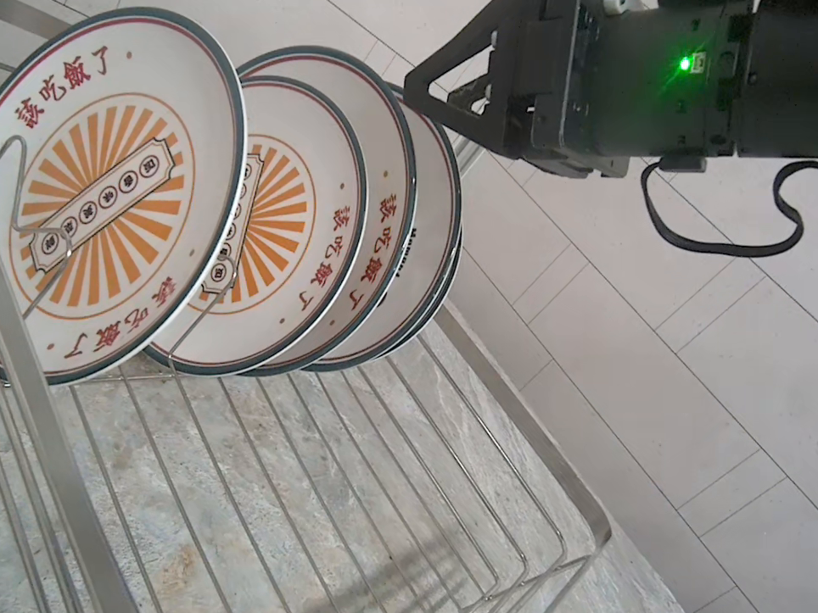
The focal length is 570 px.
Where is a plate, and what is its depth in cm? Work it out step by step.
Location: (281, 267)
Edges: (226, 373), (326, 96)
Apparent span = sqrt((326 - 226)^2 + (373 - 96)^2) = 294 px
True span ≈ 16.7 cm
Depth = focal length * true span / apparent span = 570 * 16.7 / 294 = 32.4 cm
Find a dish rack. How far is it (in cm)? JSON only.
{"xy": [327, 539], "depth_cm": 36.1}
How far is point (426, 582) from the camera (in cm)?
39.2
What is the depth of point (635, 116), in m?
0.239
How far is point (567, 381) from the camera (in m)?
0.806
